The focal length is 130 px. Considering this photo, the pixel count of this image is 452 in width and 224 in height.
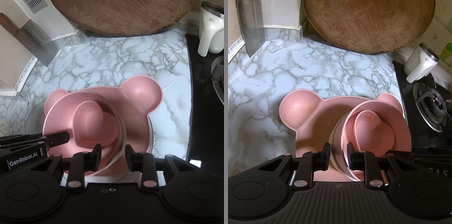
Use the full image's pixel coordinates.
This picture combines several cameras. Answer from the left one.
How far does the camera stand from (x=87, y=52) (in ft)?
1.27

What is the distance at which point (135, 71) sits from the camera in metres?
0.30

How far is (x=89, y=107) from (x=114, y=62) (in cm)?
20.8

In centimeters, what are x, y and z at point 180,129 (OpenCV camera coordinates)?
(13.2, 3.2, 22.1)

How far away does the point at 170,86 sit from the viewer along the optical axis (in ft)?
0.85

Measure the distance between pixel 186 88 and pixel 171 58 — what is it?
0.10 meters

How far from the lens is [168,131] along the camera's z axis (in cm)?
22.7

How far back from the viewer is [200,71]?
245mm

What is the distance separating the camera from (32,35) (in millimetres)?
331

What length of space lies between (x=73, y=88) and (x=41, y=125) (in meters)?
0.14

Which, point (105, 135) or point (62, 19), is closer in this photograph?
point (105, 135)

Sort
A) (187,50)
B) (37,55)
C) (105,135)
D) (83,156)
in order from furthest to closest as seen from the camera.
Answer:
(37,55), (187,50), (105,135), (83,156)

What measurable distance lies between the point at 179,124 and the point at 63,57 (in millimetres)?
429

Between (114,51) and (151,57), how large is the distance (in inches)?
4.48

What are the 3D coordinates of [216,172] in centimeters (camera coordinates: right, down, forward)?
(19.4, 11.0, 15.7)

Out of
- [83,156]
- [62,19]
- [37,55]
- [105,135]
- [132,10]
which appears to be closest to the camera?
[83,156]

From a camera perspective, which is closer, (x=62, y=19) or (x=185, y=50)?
(x=185, y=50)

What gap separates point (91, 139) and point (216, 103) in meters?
0.26

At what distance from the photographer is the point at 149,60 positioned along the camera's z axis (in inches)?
11.94

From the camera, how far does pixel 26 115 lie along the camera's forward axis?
0.37 metres

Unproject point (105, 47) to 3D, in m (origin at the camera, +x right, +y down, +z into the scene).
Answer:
(-0.020, -0.205, 0.371)

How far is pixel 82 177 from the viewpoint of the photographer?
62 mm

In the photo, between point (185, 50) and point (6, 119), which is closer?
point (185, 50)
